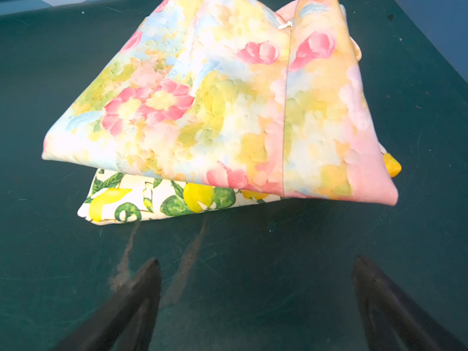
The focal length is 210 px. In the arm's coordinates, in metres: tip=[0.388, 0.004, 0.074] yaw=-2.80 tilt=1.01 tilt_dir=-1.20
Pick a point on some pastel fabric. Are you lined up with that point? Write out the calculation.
Pastel fabric: pixel (226, 101)
Where the gripper would land, going straight down: (253, 275)
Gap right in the image ≈ -0.014 m
Gap up in the image ≈ 0.088 m
Image right, in the arm's axes = (cos(yaw), sin(yaw)) = (cos(-2.80), sin(-2.80)) = (-0.942, -0.335)
Image up, in the arm's axes = (-sin(yaw), cos(yaw)) = (0.335, -0.942)
Move = gap right · image right + gap up · image up = -0.014 · (-0.942, -0.335) + 0.088 · (0.335, -0.942) = (0.043, -0.078) m
New position = tip + move = (0.388, 0.004) + (0.043, -0.078) = (0.431, -0.074) m
Length of the move = √(0.043² + (-0.078)²) = 0.089 m
Lined up (within 0.02 m)? 0.089 ≥ 0.02, so no
